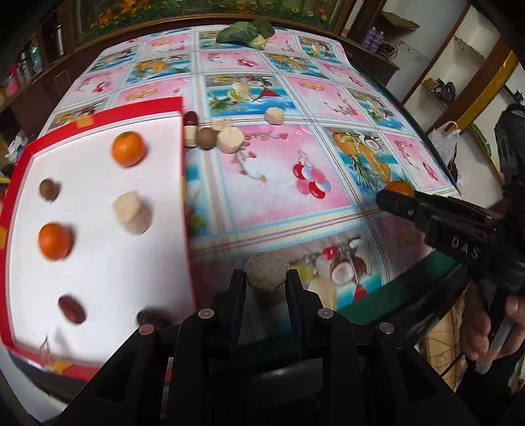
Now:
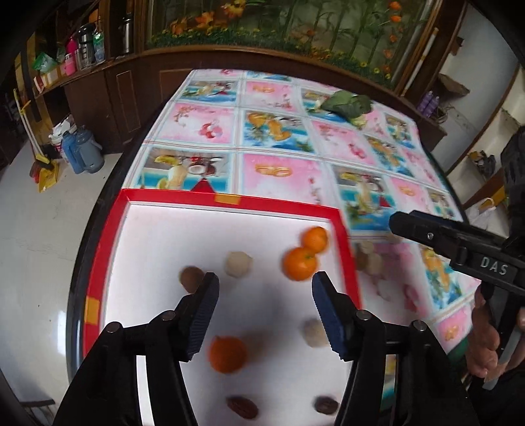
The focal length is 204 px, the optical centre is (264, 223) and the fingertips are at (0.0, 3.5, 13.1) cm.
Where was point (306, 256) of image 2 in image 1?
[123, 136]
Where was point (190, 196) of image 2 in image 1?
[62, 132]
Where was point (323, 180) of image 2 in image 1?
[189, 87]
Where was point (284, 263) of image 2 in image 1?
[114, 153]
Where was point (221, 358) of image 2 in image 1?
[45, 241]
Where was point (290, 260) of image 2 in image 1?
[115, 146]
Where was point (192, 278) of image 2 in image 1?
[47, 187]
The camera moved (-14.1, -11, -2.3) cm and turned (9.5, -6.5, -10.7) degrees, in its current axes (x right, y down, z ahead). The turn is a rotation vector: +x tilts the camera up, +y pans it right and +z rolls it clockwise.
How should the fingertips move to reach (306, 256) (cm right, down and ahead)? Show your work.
Match in image 1: (123, 136)
Lens distortion: too large to triangulate
Depth by eye: about 19.5 cm
Right of the camera = (x - centre x) * depth / focal length = (306 - 264) * 19.5 / 204 = 4.0 cm
Down from the camera = (y - centre y) * depth / focal length = (256 - 223) * 19.5 / 204 = 3.2 cm
Offset = (right, down, depth) - fingertips = (4.0, 3.2, 19.5) - (0.0, 3.5, 13.1) = (4.0, -0.3, 6.4) cm
Is that point where the fingertips would close? no
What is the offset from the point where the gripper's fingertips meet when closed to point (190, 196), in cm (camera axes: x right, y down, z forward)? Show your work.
Match in image 1: (62, 132)
Lens distortion: too large to triangulate
Depth by eye: about 21.4 cm
Right of the camera: about -8.2 cm
Down from the camera: about -3.0 cm
Offset = (right, down, depth) - fingertips = (-8.2, -3.0, 21.4) - (0.0, 3.5, 13.1) = (-8.2, -6.5, 8.3) cm
Is that point where the fingertips would close? no
